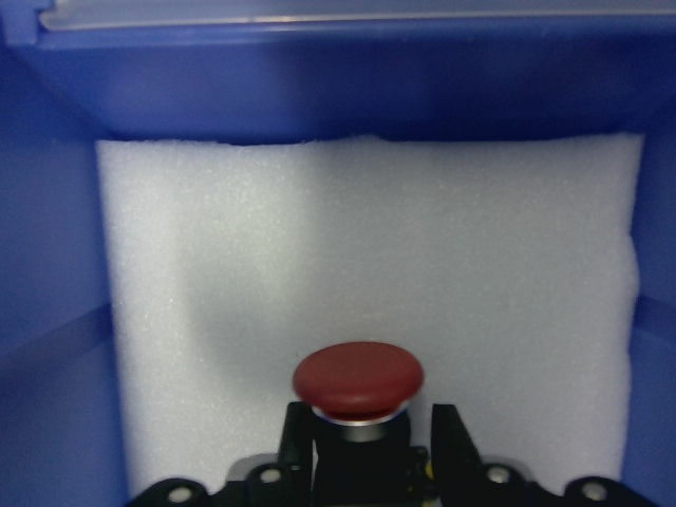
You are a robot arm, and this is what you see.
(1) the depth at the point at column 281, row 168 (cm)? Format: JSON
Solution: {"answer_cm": 15.4}
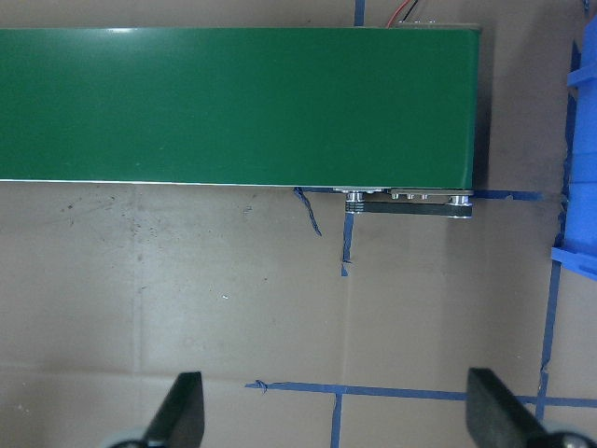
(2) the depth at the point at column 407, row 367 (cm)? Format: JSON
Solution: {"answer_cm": 51.3}
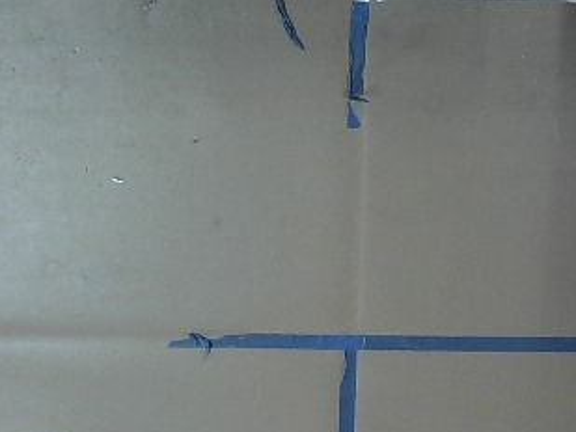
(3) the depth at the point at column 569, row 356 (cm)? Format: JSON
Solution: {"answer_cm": 54.8}
